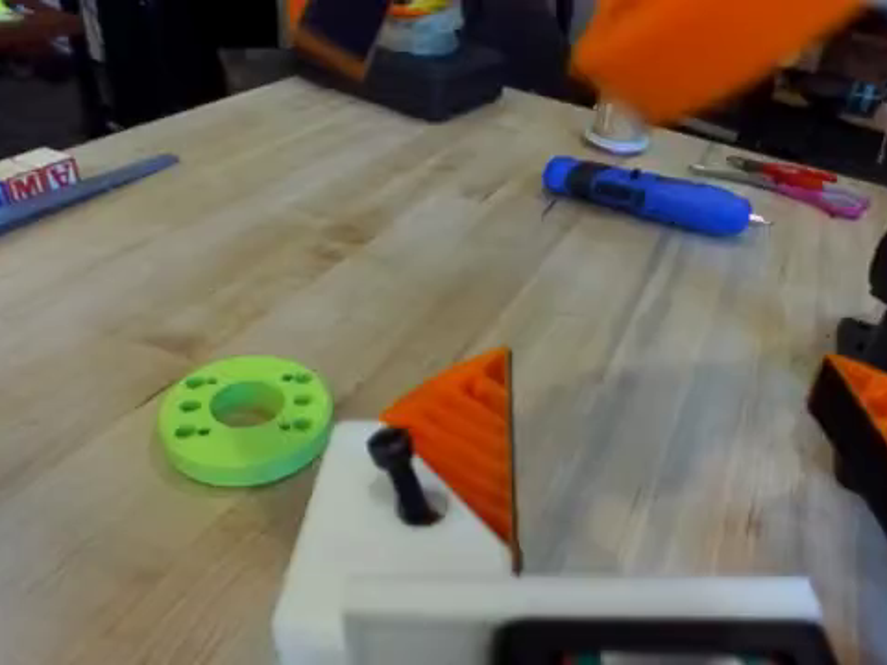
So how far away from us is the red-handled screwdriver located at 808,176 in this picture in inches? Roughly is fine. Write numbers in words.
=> Thirty-two inches
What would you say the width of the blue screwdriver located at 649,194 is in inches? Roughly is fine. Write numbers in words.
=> Two inches
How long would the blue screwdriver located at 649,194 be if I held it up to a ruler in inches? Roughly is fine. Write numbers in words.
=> Eight inches
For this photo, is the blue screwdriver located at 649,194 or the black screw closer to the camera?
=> The black screw
